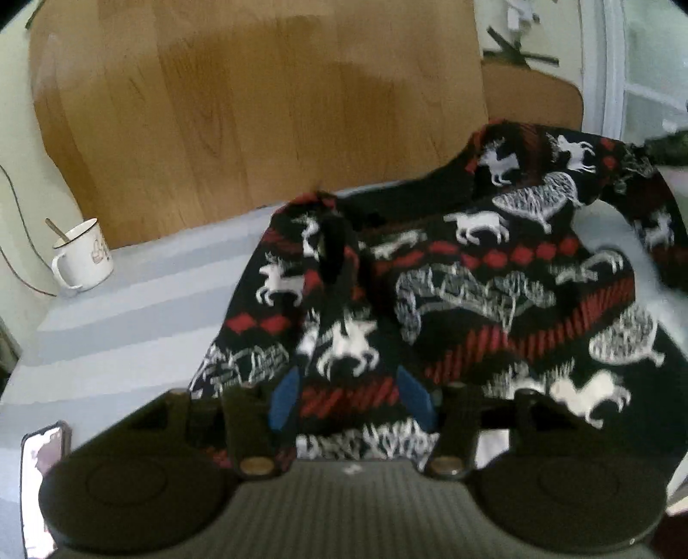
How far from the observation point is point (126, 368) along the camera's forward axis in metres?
0.230

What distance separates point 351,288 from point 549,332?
0.165 meters

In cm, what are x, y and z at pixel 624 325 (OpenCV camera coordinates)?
(23.1, 2.7, 19.9)

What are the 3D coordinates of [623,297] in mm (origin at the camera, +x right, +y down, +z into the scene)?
(254, 4, 220)

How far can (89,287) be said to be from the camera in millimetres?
356

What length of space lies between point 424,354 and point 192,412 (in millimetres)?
169

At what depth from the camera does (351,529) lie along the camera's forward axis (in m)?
0.043

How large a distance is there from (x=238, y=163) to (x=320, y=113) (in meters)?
0.152

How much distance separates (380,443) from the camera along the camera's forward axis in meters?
0.169

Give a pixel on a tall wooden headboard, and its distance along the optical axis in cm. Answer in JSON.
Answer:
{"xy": [241, 120], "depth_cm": 42.0}

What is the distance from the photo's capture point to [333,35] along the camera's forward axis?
37.2cm

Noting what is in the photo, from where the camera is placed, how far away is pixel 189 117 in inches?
15.20

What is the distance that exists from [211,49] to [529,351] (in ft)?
1.709

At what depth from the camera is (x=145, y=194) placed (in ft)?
1.413

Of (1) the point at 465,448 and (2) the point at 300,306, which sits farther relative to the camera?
(2) the point at 300,306

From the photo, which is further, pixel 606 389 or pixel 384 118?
pixel 384 118

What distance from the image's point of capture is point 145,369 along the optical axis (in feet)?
0.748

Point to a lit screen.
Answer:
(40, 469)

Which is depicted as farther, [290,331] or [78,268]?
[78,268]
